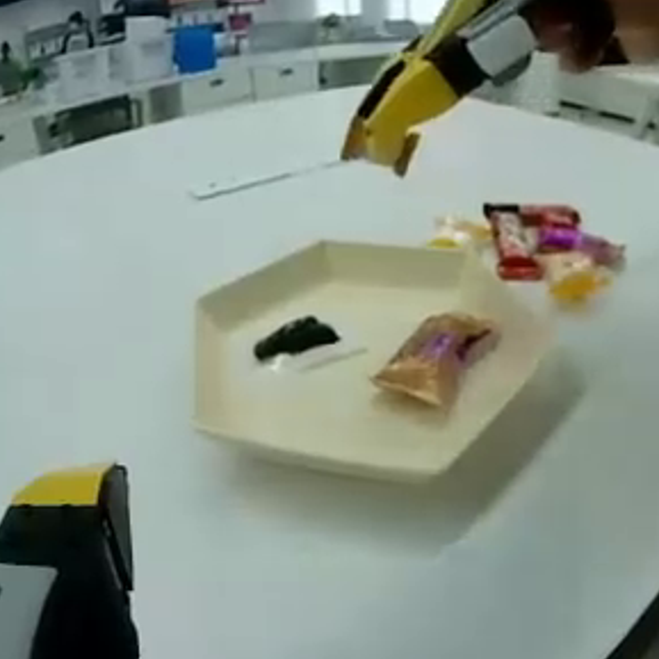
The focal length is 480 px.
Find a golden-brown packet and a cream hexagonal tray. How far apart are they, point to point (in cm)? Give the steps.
Golden-brown packet: pixel (432, 356), depth ≈ 26.2 cm
Cream hexagonal tray: pixel (329, 422), depth ≈ 24.4 cm
Gap in the image plane ≈ 6.4 cm
Depth gap = 26.2 - 24.4 = 1.8 cm
Distance = √(gap in the image plane² + depth gap²) = √(6.4² + 1.8²) = 6.6 cm
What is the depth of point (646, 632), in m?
0.136
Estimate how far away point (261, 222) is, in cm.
48.4
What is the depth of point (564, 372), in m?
0.283
